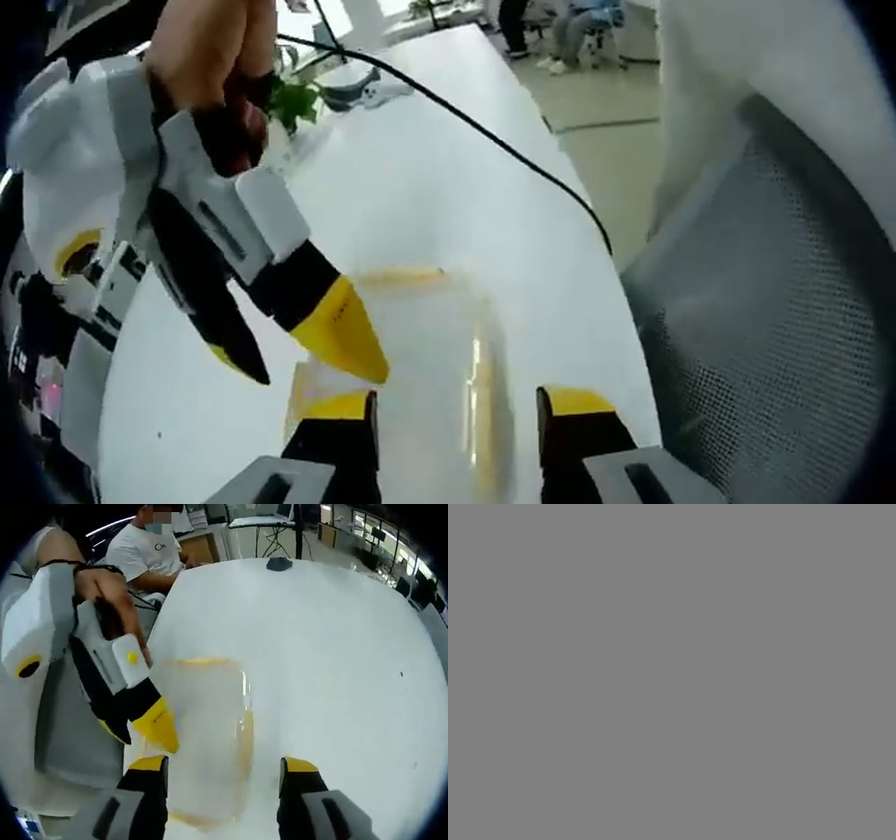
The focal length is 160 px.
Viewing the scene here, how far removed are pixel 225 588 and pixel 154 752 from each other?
15.75 inches

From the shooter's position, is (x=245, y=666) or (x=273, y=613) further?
(x=273, y=613)

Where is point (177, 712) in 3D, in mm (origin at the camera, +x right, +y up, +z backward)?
(-74, -63, -229)

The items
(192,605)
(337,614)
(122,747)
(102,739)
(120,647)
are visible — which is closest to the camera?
(120,647)

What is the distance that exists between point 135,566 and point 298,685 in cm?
82.0

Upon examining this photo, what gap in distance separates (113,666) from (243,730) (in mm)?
176

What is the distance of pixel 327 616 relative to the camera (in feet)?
0.884

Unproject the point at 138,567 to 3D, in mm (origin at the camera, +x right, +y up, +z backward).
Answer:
(-409, 517, -537)

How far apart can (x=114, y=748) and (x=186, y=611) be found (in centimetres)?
34.3

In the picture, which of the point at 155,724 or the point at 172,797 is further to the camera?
the point at 172,797

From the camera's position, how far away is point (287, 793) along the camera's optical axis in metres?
0.059

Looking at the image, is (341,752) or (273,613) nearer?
(341,752)

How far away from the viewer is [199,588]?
0.392 meters

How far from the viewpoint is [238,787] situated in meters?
0.161

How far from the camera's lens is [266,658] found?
24.6 centimetres

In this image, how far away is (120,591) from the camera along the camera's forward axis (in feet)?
0.293

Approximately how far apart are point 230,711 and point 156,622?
292mm

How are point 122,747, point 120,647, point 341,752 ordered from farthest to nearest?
point 122,747 → point 341,752 → point 120,647

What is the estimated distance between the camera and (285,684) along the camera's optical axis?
220mm

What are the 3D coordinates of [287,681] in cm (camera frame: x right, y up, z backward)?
(9.6, -1.4, -22.1)

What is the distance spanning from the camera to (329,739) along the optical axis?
166 mm

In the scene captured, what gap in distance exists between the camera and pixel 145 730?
9.1 cm
